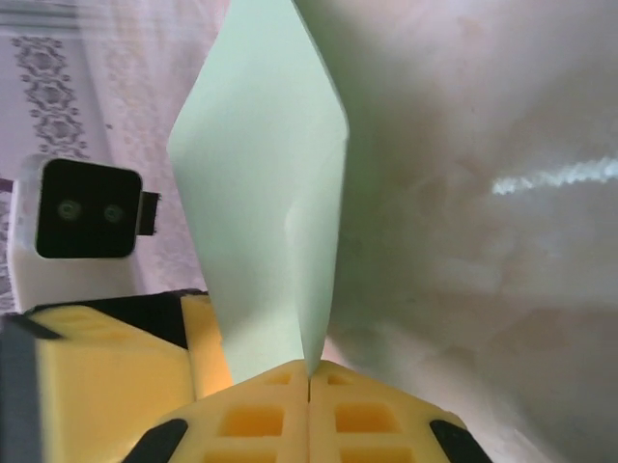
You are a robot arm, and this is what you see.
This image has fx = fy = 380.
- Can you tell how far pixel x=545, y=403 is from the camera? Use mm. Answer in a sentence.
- Pixel x=545, y=403 appears at a camera distance of 74 millimetres.
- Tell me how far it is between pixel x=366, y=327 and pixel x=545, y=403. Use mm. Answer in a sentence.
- The distance from pixel x=366, y=327 to pixel x=545, y=403 is 53 millimetres.
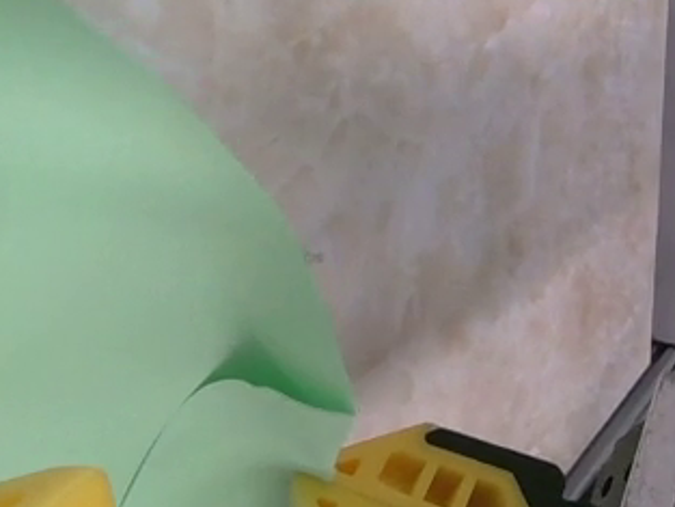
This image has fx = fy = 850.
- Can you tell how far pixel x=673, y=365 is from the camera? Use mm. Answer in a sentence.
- Pixel x=673, y=365 appears at a camera distance of 774 millimetres.
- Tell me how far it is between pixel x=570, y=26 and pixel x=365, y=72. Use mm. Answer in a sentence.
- The distance from pixel x=570, y=26 to pixel x=365, y=72 is 200 millimetres.
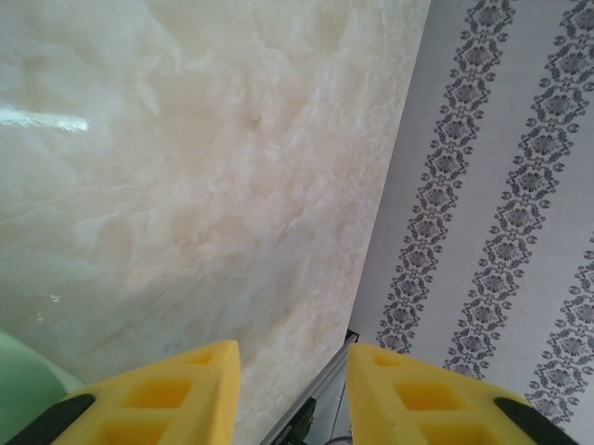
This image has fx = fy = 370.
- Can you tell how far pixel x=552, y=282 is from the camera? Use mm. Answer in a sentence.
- Pixel x=552, y=282 appears at a camera distance of 590 millimetres.
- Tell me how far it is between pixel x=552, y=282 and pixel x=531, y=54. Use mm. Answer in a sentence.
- The distance from pixel x=552, y=282 to pixel x=531, y=54 is 365 millimetres.
